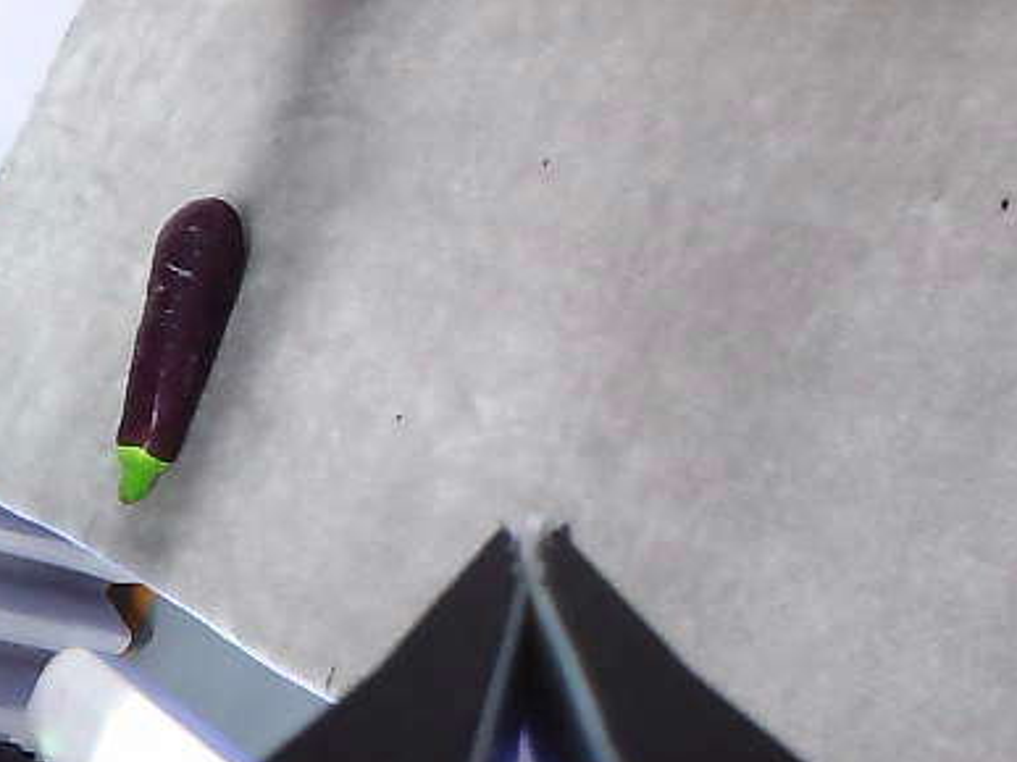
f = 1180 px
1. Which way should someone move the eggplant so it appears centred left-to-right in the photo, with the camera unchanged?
right
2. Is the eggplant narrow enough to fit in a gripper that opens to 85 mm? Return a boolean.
true
